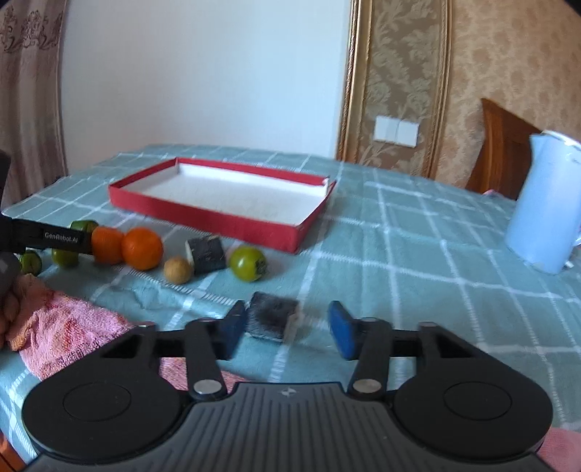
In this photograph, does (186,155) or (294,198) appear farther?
(186,155)

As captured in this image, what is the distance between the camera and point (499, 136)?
79.3 cm

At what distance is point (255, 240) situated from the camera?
29.9 centimetres

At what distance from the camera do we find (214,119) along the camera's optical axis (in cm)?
89.5

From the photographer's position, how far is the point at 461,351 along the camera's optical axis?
2.65 inches

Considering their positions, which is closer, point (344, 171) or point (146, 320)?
point (146, 320)

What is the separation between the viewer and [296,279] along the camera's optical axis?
266mm

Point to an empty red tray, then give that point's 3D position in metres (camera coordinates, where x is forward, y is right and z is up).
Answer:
[203, 214], at (0.303, -0.098, 0.033)

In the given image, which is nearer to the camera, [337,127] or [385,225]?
[385,225]

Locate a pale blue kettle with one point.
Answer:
(541,207)

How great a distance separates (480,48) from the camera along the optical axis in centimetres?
68.6

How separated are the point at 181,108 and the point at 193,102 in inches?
1.92

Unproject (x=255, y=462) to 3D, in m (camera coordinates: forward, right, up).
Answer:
(0.035, -0.006, -0.038)

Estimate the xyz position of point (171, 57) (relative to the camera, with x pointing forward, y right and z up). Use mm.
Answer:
(760, -432, 684)

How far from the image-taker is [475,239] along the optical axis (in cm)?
38.3

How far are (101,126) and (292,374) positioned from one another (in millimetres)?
1185

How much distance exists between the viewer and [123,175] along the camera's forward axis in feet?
1.67

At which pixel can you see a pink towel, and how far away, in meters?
(69,327), 0.142 meters

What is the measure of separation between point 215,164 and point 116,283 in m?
0.32

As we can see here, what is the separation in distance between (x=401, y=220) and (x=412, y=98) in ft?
2.17

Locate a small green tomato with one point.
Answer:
(249, 263)
